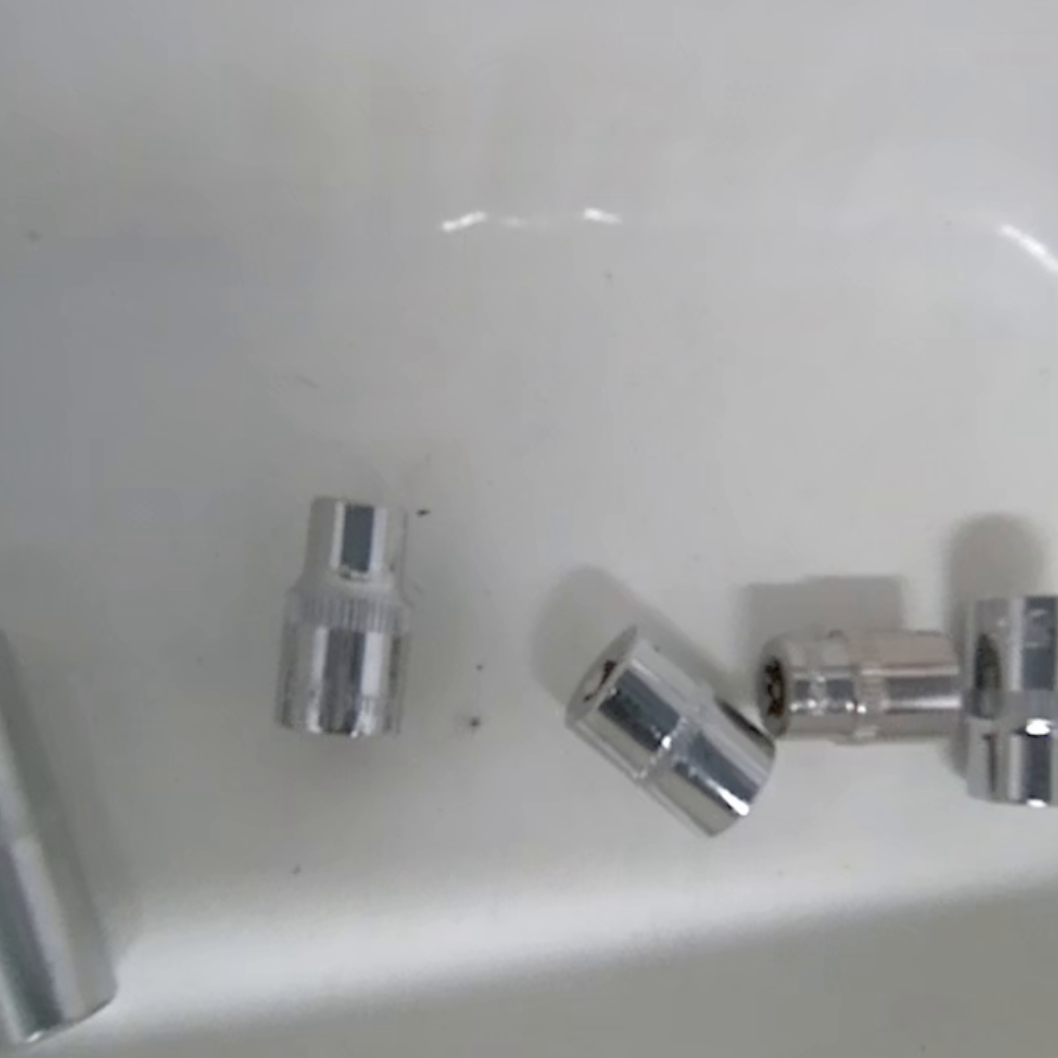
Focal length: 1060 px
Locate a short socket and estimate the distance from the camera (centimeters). (344, 639), 14.9cm
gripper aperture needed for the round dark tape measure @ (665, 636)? can't see any round dark tape measure
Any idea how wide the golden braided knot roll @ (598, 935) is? can't see any golden braided knot roll
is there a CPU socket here no
